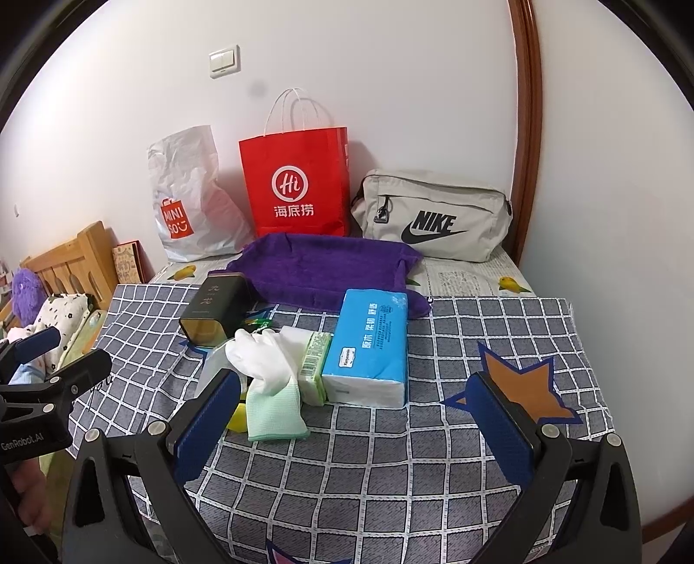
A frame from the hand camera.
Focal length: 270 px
Between the white Miniso bag at pixel x=198, y=220 and the blue tissue pack at pixel x=365, y=371, the tinier object in reality is the blue tissue pack.
To reach the grey Nike pouch at pixel x=446, y=216, the white Miniso bag at pixel x=198, y=220 would have to move horizontally in the image, toward the right.
For the blue tissue pack at pixel x=365, y=371 to get to the white Miniso bag at pixel x=198, y=220, it must be dragged across the image to the left.
From the camera's view, relative to the grey checked cloth at pixel x=410, y=484, the white Miniso bag at pixel x=198, y=220 is on the left.
